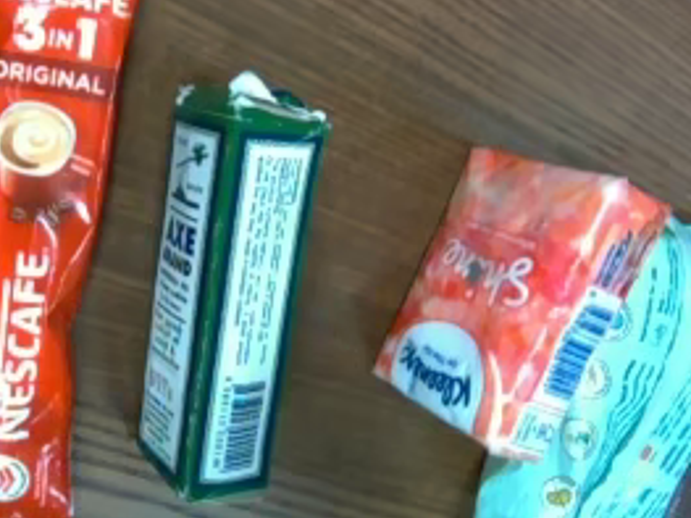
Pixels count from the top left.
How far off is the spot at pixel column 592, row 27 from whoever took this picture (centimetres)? About 27.3 cm from the camera.
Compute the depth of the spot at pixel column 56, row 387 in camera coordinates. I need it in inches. 7.7 in from the camera.
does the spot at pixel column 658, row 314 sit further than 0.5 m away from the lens No
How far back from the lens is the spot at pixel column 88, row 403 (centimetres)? The spot at pixel column 88, row 403 sits about 21.6 cm away.
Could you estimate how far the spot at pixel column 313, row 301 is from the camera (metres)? Its depth is about 0.246 m.
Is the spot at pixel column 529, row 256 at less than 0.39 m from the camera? Yes
